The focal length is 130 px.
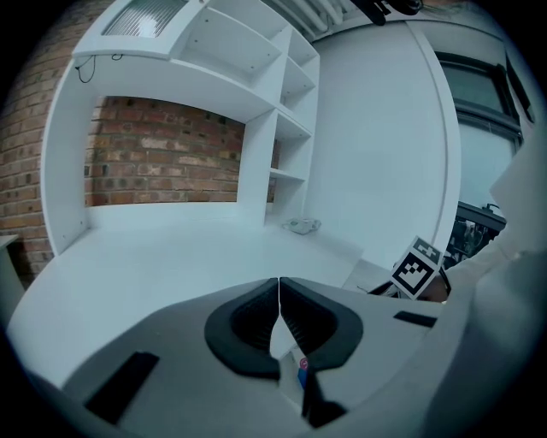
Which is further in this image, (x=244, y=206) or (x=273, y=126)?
(x=244, y=206)

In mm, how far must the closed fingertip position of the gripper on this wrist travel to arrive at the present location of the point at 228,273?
185

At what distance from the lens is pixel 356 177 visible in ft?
2.34

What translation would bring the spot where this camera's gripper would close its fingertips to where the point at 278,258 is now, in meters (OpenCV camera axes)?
(-0.001, 0.056, 0.227)

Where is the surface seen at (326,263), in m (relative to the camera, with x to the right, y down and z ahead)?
(0.143, 0.130, 0.339)

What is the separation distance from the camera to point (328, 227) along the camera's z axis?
2.881ft

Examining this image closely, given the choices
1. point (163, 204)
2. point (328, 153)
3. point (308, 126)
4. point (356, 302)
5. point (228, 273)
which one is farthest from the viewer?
point (328, 153)

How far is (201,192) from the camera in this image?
1.927 ft

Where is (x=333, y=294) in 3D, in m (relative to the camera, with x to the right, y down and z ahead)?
(0.038, 0.050, 0.073)

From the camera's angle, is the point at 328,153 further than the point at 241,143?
Yes

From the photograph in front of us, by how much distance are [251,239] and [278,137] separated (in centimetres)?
61.1

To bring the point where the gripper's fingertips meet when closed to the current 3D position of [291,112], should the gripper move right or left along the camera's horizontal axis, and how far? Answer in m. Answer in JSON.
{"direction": "right", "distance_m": 0.064}

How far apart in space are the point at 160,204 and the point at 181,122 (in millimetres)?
376

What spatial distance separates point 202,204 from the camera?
0.54 metres

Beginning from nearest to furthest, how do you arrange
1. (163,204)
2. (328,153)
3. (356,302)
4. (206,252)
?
(356,302)
(206,252)
(163,204)
(328,153)

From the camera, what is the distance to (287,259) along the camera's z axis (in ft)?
1.11

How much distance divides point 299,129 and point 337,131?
411 millimetres

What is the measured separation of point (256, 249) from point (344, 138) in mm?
889

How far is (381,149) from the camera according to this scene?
1.919 ft

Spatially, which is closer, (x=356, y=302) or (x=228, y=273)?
(x=356, y=302)

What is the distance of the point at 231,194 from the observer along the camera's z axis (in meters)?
0.71

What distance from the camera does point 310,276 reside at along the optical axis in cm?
27.8

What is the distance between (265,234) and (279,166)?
484 mm

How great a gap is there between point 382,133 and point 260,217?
0.87 metres

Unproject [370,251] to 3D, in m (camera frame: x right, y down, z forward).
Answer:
(0.596, 0.214, 0.691)

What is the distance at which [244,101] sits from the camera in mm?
382

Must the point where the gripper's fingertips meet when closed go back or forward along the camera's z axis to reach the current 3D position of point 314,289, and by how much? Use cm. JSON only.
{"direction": "back", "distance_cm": 2.7}
